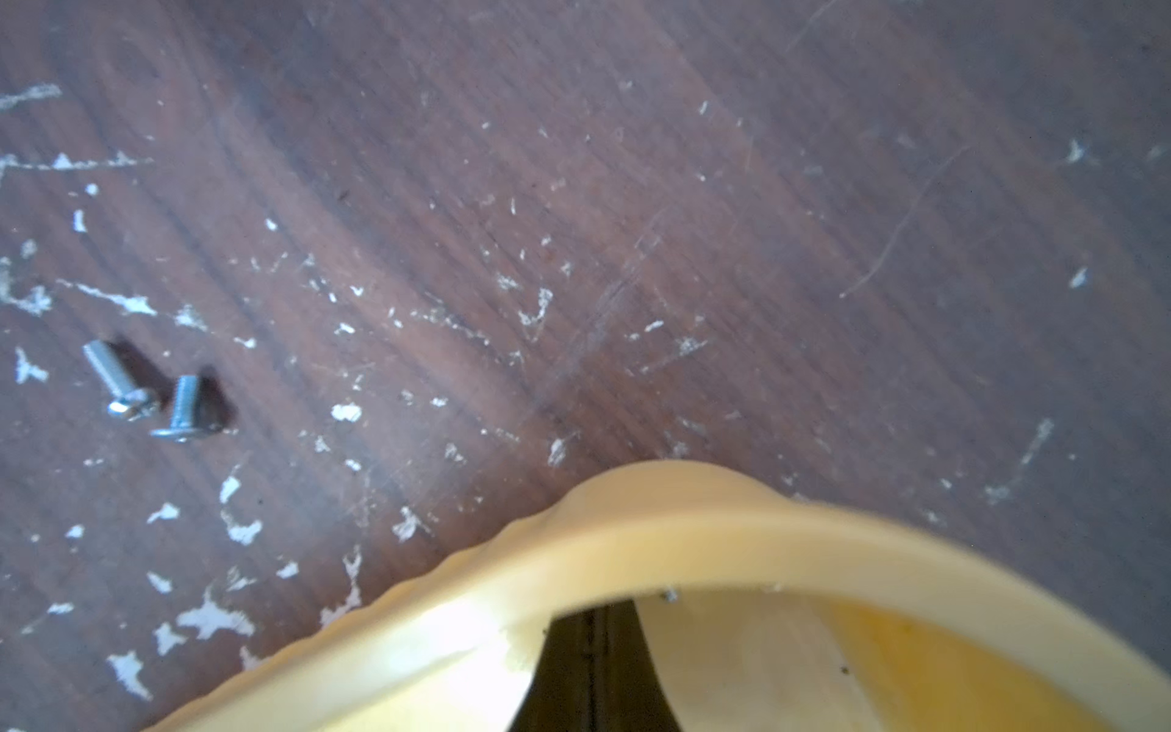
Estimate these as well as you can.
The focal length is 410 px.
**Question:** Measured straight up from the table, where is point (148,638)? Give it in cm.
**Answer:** ~0.0 cm.

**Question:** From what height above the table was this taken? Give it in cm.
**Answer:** ~9.9 cm.

